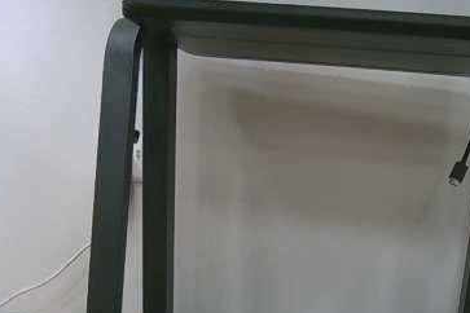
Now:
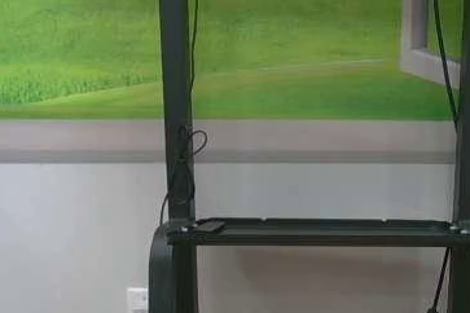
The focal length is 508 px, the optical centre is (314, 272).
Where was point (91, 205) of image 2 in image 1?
[60, 22]
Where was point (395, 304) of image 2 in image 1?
[415, 176]
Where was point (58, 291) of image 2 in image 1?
[19, 128]
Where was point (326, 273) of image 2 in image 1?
[335, 130]
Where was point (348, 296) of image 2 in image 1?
[360, 162]
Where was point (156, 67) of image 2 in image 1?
out of view
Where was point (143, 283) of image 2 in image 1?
hidden
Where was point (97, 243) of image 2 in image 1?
[66, 72]
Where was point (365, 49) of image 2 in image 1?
out of view
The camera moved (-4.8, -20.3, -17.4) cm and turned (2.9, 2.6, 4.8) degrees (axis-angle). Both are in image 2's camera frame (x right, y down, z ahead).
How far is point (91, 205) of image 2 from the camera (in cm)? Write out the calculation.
Same point in image 1: (60, 22)
Lens distortion: small
Without the rotation = (60, 22) rotated by (-2.9, -2.6, -4.8) degrees = (17, 70)
Parallax in y = 70 − 205 = -135 px
Pixels from centre = 70 − 272 = -202 px
Depth = (focal length × move down − pixels from centre × move ahead) ÷ parallax = (508 × (-20.3) − (-202) × (-17.4)) ÷ (-135) = (-10312.4 − 3514.8) ÷ (-135) = -13827.2 ÷ (-135) = 102.4 cm
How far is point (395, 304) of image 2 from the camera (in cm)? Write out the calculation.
Same point in image 1: (415, 176)
Lens distortion: small
Without the rotation = (415, 176) rotated by (-2.9, -2.6, -4.8) degrees = (383, 196)
Parallax in y = 196 − 304 = -108 px
Pixels from centre = 196 − 272 = -76 px
Depth = (focal length × move down − pixels from centre × move ahead) ÷ parallax = (508 × (-20.3) − (-76) × (-17.4)) ÷ (-108) = (-10312.4 − 1322.4) ÷ (-108) = -11634.8 ÷ (-108) = 107.7 cm
